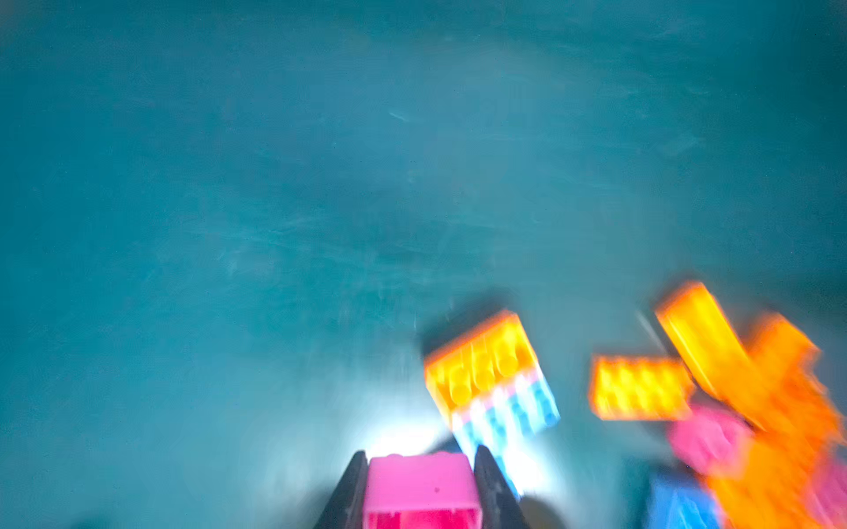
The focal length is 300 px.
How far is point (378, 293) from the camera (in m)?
0.194
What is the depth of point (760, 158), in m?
0.204
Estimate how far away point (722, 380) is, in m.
0.208
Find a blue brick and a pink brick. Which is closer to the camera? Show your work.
Blue brick: at (683, 505), depth ≈ 20.6 cm
Pink brick: at (421, 493), depth ≈ 7.3 cm
Depths: 7.3 < 20.6
Answer: pink brick
